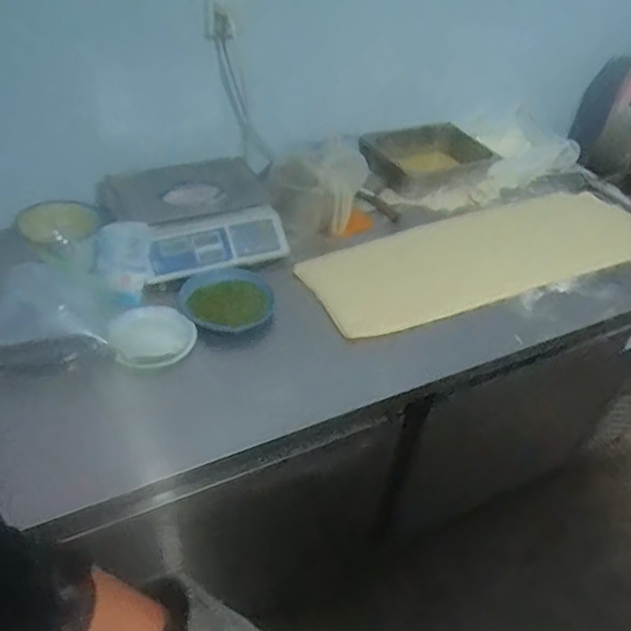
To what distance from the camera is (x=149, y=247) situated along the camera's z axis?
1.283 meters

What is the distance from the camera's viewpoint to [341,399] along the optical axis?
3.755 ft

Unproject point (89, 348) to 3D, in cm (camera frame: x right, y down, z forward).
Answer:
(-41.1, 6.0, 112.2)

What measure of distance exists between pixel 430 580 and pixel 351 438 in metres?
1.026

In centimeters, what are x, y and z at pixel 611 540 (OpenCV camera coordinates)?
(92.0, 69.8, 191.1)

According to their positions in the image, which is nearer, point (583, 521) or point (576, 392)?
point (576, 392)

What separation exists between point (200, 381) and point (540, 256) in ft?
2.857

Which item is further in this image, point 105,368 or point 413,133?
point 413,133

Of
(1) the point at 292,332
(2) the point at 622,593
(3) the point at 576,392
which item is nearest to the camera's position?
(1) the point at 292,332

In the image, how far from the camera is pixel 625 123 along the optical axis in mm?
1914

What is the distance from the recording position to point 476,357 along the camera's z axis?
1.214 m

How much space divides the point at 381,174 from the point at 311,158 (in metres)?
0.196

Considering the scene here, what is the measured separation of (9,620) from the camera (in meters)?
0.464

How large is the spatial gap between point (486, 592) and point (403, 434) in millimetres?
989

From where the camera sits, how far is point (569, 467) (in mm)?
1961

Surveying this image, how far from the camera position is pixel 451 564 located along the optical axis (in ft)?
6.536

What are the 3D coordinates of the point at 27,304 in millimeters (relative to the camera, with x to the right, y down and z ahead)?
(-515, -20, 1101)

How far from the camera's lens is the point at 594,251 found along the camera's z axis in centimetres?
152.2

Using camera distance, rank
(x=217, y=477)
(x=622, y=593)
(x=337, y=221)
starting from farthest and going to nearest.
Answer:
(x=622, y=593), (x=337, y=221), (x=217, y=477)

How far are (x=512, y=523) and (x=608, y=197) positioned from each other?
106.3 cm

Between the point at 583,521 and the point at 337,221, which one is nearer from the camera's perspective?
the point at 337,221

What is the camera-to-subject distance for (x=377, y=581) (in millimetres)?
1985

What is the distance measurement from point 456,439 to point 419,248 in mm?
493
